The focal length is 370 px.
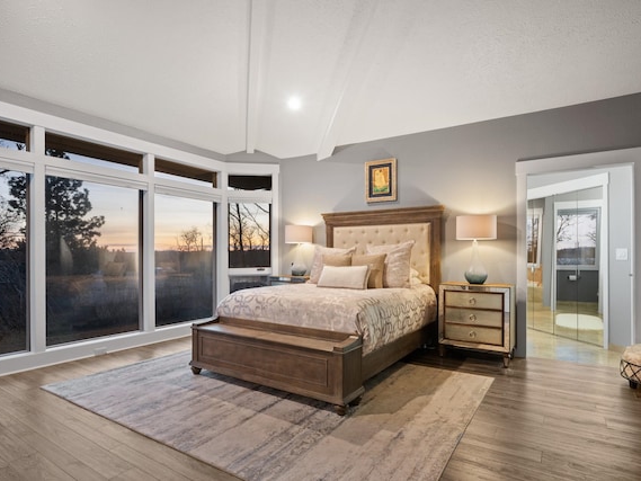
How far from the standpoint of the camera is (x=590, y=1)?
2795 millimetres

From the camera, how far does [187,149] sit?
17.2ft

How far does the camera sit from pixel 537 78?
3653mm

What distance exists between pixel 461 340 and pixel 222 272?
3502 millimetres

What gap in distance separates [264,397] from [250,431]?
593 mm

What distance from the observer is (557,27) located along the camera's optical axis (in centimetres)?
304

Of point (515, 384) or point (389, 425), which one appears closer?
point (389, 425)

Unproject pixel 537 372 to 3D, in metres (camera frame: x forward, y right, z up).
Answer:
(3.70, 2.10, -1.28)

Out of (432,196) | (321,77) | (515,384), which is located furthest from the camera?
(432,196)

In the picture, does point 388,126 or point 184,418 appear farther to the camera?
point 388,126

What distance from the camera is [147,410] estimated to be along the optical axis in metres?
2.67

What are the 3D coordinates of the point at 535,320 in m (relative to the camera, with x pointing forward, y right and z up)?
(5.53, 3.11, -1.16)

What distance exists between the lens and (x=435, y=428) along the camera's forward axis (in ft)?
8.08

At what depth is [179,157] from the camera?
5132 mm

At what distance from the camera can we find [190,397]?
2930 mm

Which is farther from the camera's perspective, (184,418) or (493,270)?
(493,270)

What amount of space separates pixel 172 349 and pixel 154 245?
142cm

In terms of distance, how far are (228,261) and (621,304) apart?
5124 mm

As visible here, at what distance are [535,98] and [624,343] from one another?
2933 mm

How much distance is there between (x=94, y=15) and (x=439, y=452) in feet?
13.0

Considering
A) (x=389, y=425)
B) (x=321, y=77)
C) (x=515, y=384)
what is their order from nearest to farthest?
(x=389, y=425) < (x=515, y=384) < (x=321, y=77)

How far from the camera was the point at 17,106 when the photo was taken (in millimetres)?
3516

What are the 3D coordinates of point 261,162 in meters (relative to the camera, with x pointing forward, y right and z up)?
(5.90, -0.94, 1.24)
